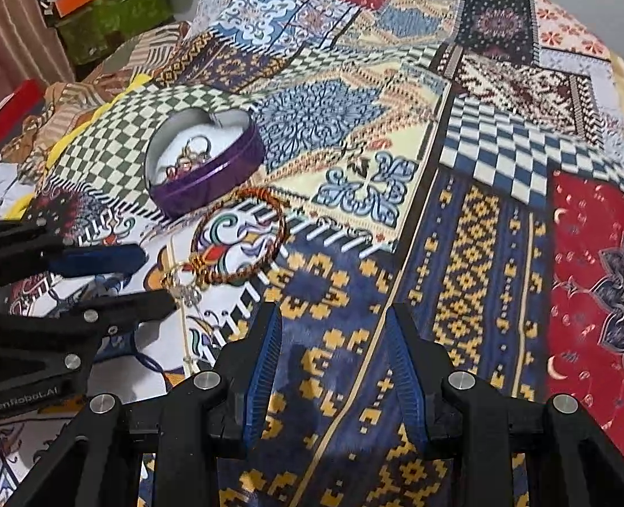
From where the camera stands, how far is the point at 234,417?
0.069 metres

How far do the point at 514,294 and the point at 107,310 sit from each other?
20.7cm

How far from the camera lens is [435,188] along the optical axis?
20.6cm

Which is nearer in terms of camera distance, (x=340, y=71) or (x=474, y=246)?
(x=474, y=246)

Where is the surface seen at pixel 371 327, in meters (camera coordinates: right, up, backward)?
(0.027, -0.033, -0.155)

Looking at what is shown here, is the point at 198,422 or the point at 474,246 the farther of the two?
the point at 474,246

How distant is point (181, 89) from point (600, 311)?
46.9cm

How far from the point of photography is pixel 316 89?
31.1 centimetres

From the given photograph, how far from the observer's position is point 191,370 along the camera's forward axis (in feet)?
0.494

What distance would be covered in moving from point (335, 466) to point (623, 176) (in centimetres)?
30.6

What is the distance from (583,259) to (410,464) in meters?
0.163

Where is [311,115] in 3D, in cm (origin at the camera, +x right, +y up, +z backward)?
(-0.1, 11.7, -28.5)

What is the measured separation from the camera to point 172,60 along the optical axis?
0.503 meters

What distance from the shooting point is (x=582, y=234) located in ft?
0.596

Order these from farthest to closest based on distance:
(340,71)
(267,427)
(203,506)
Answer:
(340,71) → (267,427) → (203,506)

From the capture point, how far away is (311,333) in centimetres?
15.5

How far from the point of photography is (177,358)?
0.156 meters
